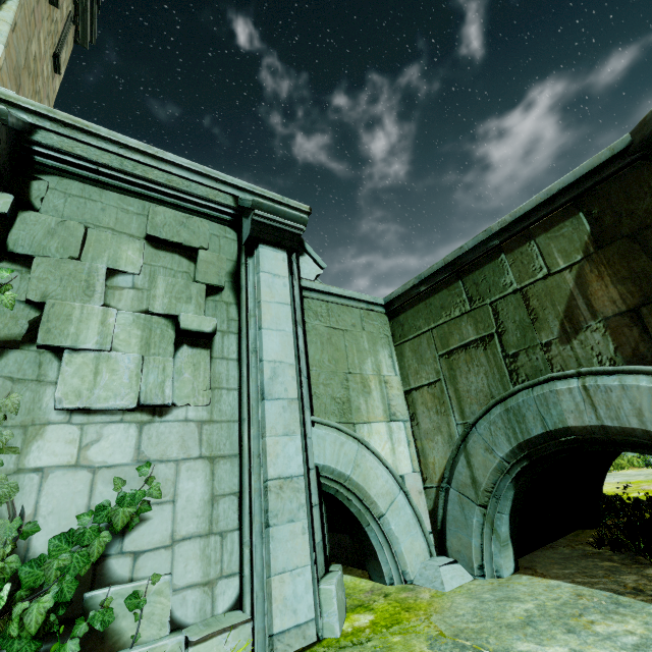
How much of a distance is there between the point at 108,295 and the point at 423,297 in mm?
5048

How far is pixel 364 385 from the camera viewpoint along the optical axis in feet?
19.3

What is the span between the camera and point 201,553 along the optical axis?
3.39 metres

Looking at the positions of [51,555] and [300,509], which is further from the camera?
[300,509]

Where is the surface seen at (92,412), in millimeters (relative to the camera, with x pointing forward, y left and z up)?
(3355, 2407, -886)

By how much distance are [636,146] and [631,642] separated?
196 inches

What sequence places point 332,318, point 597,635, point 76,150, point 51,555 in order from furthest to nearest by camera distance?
point 332,318
point 76,150
point 597,635
point 51,555

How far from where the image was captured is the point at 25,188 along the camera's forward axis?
382cm

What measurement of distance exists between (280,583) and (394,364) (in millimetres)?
4147

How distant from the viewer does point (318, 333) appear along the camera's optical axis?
18.9ft

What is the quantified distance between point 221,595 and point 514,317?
5.01m

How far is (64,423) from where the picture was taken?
126 inches

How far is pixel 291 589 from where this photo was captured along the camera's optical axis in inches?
132

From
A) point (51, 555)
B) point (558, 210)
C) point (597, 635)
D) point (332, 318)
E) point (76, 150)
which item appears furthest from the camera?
point (332, 318)

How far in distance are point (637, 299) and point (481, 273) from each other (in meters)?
1.98

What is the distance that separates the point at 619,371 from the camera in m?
3.60

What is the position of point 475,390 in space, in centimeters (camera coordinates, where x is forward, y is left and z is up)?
(512, -235, -102)

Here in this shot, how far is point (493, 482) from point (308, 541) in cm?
275

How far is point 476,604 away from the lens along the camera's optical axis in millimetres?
3830

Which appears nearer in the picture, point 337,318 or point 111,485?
point 111,485

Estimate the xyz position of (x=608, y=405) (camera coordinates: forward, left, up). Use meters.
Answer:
(3.63, -3.15, -0.89)

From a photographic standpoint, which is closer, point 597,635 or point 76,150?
point 597,635

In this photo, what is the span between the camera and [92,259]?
3.90 m
